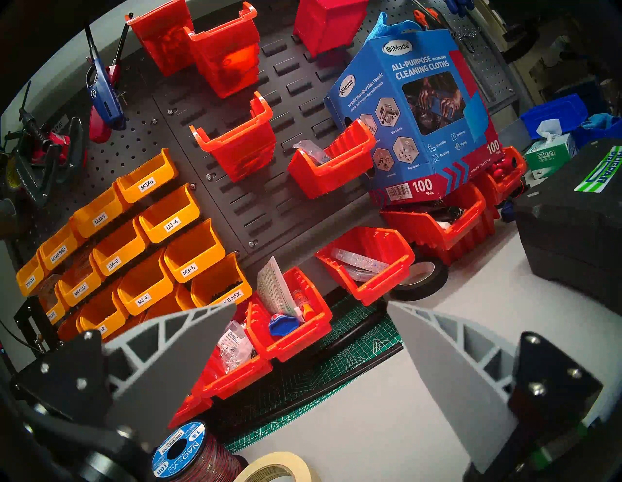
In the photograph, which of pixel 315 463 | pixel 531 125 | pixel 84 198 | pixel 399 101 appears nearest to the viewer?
pixel 315 463

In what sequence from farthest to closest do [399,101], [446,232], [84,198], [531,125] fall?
1. [531,125]
2. [84,198]
3. [446,232]
4. [399,101]

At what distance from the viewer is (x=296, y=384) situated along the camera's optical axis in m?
0.378

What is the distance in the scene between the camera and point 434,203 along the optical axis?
37.3cm

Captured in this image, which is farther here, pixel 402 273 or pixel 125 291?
pixel 125 291

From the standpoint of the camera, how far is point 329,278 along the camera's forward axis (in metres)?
0.474

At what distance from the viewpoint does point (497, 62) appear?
0.563 meters

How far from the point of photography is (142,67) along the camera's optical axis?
0.389 meters

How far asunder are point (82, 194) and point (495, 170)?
0.761m

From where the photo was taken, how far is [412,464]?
17.8 cm

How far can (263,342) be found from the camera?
29.4cm

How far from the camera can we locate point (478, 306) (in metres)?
0.316

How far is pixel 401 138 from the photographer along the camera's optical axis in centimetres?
32.5

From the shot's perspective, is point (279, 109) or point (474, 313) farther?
point (279, 109)

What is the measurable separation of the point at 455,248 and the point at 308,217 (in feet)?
0.961

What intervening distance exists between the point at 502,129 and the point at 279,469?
84.9 cm

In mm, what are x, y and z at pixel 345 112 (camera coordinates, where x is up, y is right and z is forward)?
(228, 61, 400)

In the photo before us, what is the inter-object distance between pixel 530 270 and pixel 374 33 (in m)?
0.419

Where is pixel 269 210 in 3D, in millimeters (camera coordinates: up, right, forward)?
(61, -81, 461)

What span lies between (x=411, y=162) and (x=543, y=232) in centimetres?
19.2

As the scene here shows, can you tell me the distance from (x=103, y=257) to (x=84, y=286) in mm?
60

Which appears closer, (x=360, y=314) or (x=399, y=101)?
(x=399, y=101)

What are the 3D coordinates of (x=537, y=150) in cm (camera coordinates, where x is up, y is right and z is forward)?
(23.3, 57.8, 48.6)
